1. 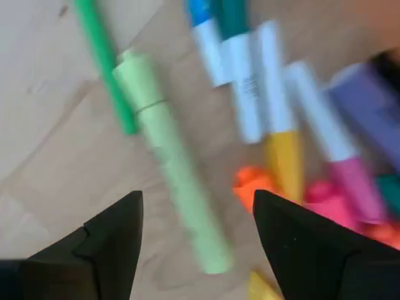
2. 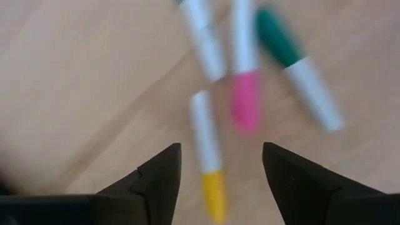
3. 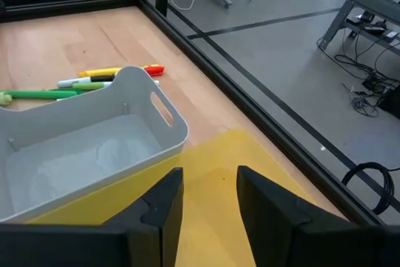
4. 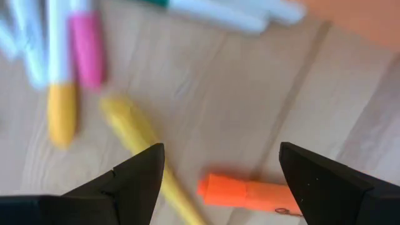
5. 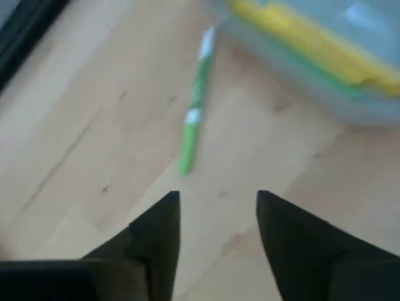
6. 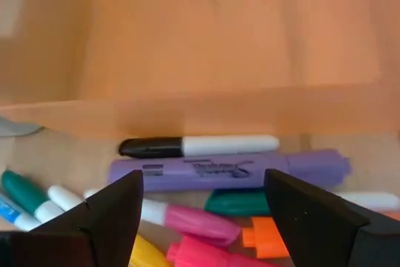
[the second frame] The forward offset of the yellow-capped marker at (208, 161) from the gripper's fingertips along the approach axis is 17 millimetres.
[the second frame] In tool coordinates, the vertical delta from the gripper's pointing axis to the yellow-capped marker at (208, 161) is 18 millimetres down.
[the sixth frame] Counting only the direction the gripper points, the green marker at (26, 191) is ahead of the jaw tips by 29 millimetres.
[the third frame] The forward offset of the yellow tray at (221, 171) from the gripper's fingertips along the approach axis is 181 millimetres.
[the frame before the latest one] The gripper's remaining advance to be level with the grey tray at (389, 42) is 145 millimetres.
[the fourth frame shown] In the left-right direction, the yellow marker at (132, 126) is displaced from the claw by 50 millimetres left.
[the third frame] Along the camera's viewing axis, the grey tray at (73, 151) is 302 millimetres out.
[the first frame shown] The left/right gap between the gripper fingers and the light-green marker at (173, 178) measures 9 millimetres left.
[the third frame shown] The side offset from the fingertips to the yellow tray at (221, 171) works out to 36 millimetres right.
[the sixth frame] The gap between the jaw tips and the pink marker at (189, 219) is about 25 millimetres.
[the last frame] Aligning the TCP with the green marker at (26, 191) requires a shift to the left.
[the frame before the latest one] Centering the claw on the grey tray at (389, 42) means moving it 155 millimetres right and 66 millimetres up.
